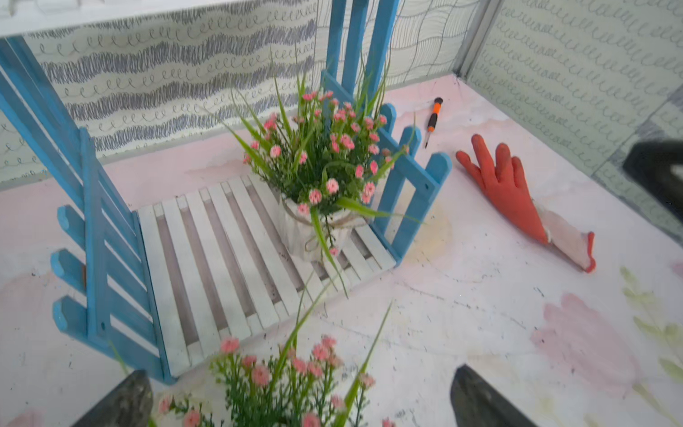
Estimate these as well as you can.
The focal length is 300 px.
- Which of these is closer to the viewer: pixel (8,271) or pixel (464,64)?
- pixel (8,271)
- Which of these is closer to the viewer: pixel (210,65) or pixel (523,315)?
- pixel (523,315)
- Which of these is closer to the viewer: pixel (197,140) or pixel (420,32)?
- pixel (197,140)
- How far is pixel (293,264) from where the picture was taken (inches)? No need to be exact. Write numbers in words.
- fourteen inches
- If I drew a straight line from pixel (8,271) to pixel (464,64), how long would it be (inches)? No need to be exact. Write numbers in words.
- thirty-six inches
- How far off is pixel (197,140) from pixel (293,264) (inches)? No need to be exact. Write numbers in words.
- twelve inches
